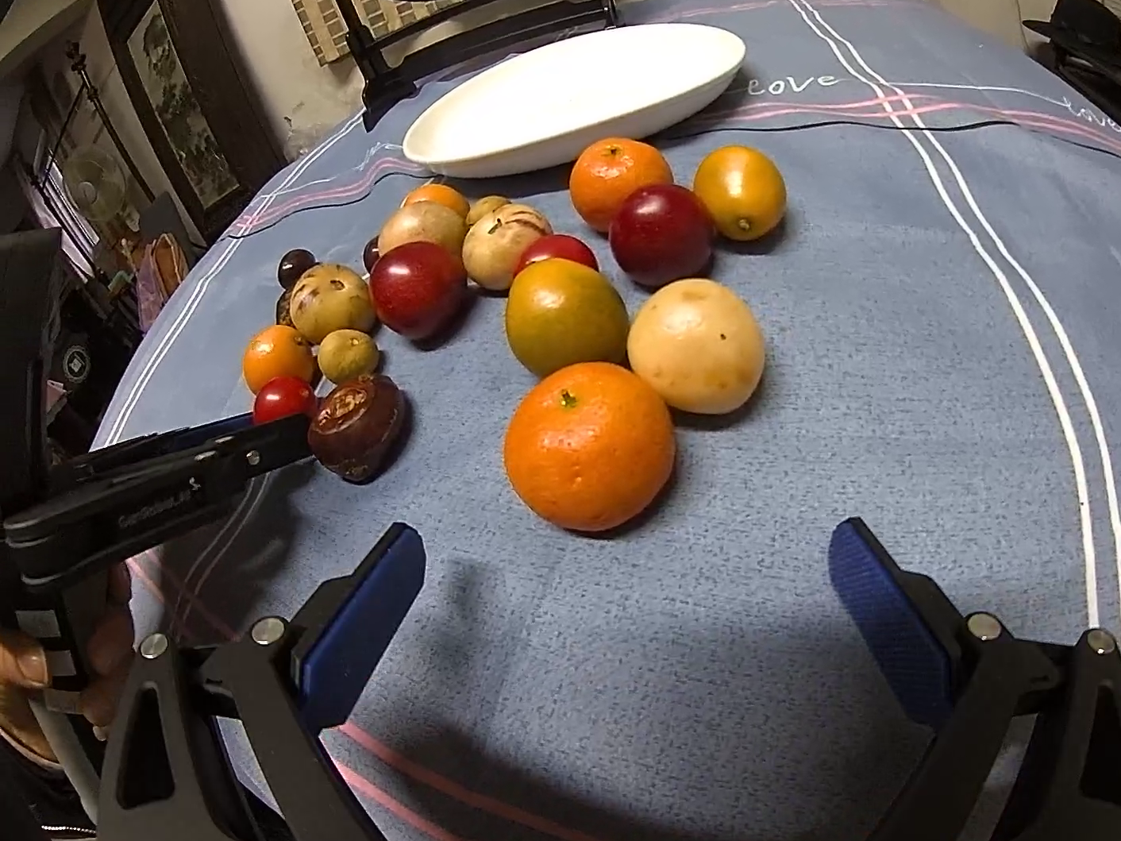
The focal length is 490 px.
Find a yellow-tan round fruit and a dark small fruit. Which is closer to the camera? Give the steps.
Yellow-tan round fruit: pixel (695, 342), depth ≈ 12.2 cm
Dark small fruit: pixel (298, 260), depth ≈ 26.5 cm
Comparison: 12.2 < 26.5
Answer: yellow-tan round fruit
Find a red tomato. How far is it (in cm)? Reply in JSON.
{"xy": [284, 395], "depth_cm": 16.6}
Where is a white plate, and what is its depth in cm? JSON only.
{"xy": [531, 113], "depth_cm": 33.2}
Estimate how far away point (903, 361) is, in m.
0.133
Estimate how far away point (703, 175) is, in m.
0.175
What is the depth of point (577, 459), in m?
0.109
